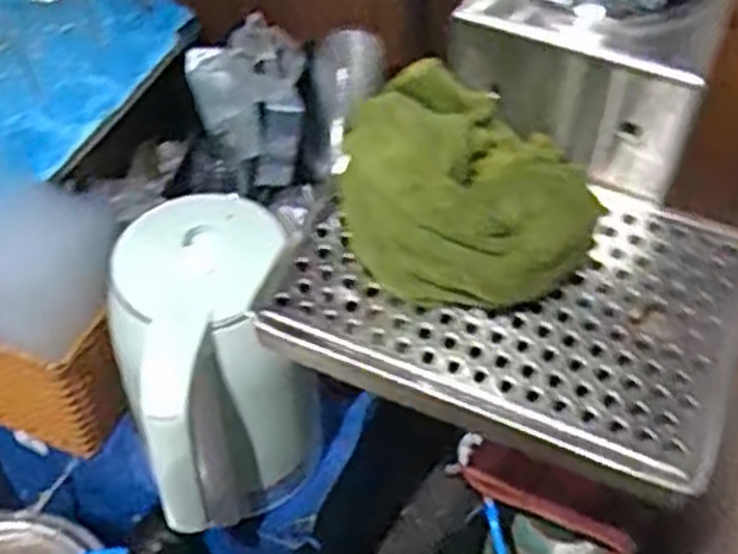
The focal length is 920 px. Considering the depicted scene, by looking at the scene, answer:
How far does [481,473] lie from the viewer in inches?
32.45

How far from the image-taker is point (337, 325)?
1.551 ft

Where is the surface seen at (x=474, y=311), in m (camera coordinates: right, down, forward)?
(0.054, 0.018, 0.474)

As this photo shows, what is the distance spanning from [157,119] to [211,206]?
0.264 metres

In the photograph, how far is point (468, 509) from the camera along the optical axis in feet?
3.372

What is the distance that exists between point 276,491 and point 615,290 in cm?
41.5

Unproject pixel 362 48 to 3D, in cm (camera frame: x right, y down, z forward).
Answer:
(-0.6, -20.3, 82.1)

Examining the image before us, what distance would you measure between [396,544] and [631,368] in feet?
2.060

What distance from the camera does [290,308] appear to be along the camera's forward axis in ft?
1.573

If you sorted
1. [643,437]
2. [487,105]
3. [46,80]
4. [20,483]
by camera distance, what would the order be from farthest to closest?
[20,483]
[46,80]
[487,105]
[643,437]

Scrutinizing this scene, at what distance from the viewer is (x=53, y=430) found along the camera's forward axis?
33.31 inches

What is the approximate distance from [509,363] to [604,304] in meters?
0.059

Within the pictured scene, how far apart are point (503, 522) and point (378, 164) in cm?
57.3

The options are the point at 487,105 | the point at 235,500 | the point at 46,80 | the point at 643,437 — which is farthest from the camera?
the point at 46,80

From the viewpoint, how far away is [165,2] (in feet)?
3.038

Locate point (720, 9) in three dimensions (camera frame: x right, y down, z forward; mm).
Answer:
(175, -133, 461)

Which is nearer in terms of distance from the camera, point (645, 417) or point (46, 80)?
point (645, 417)

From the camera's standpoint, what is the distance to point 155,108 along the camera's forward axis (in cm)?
91.1

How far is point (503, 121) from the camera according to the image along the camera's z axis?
512 millimetres

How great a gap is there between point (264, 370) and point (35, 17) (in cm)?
39.3

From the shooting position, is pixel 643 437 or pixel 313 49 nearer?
pixel 643 437

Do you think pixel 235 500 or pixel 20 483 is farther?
pixel 20 483

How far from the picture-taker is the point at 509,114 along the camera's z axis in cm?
51.0
